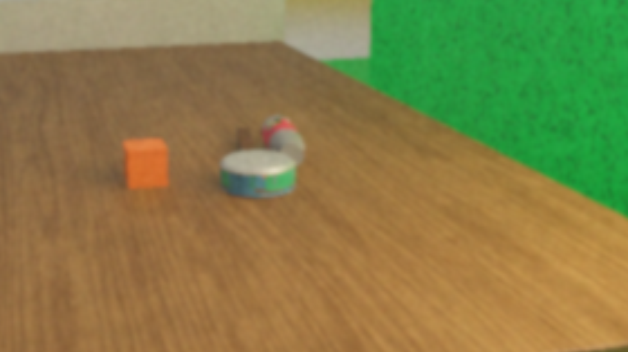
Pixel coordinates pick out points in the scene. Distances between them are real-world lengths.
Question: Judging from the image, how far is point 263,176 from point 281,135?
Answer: 136 mm

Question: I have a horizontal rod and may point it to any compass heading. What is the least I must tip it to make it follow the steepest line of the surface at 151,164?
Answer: 90°

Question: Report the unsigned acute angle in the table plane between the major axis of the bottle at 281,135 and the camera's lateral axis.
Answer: 79°

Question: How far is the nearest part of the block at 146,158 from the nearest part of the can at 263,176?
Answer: 62 mm

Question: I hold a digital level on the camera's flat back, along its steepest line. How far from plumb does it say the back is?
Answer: 17°

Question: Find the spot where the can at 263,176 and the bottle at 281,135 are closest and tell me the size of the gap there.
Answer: 24 mm

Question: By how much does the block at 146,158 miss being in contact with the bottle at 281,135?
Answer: 136 mm

